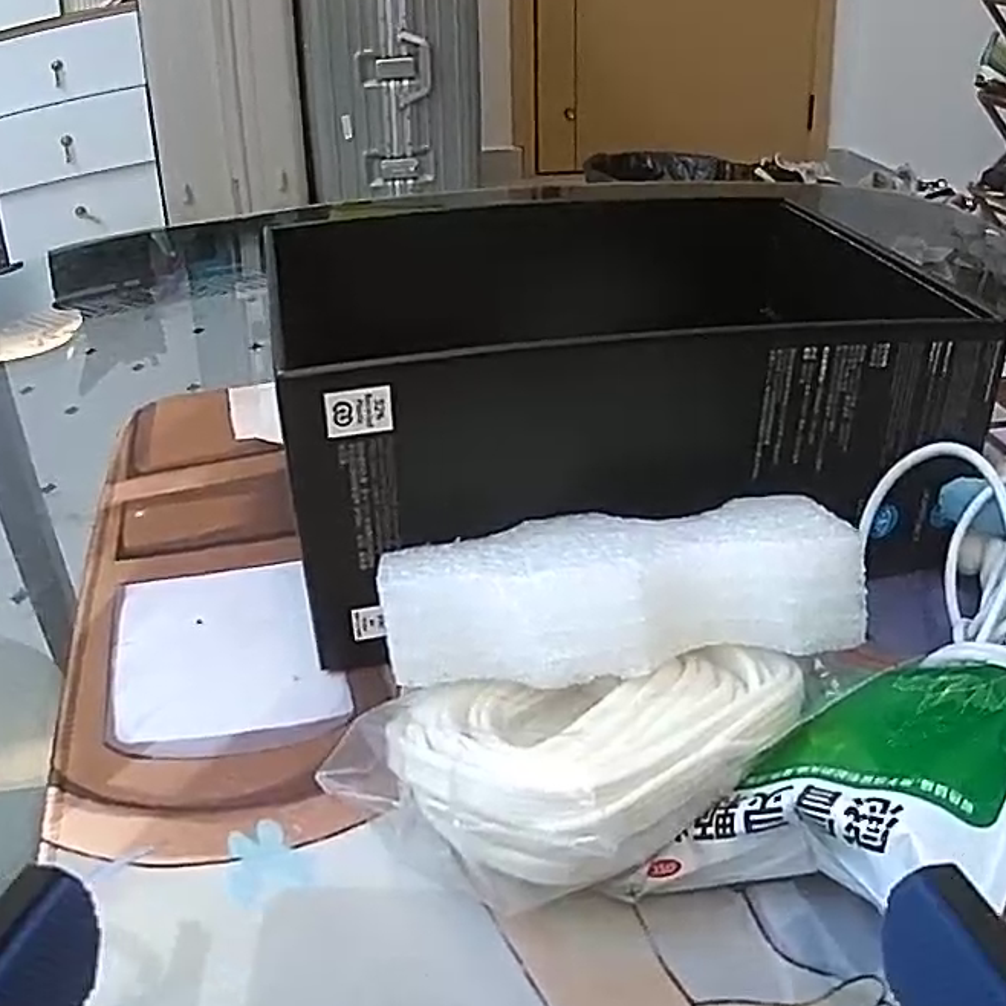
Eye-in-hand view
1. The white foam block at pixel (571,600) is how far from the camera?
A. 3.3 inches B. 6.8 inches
B. 6.8 inches
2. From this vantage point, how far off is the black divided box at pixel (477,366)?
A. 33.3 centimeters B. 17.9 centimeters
B. 17.9 centimeters
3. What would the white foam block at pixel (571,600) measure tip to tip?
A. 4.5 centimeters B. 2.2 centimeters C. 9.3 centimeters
C. 9.3 centimeters
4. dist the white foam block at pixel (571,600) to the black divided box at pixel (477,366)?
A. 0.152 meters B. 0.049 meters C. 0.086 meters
B. 0.049 meters
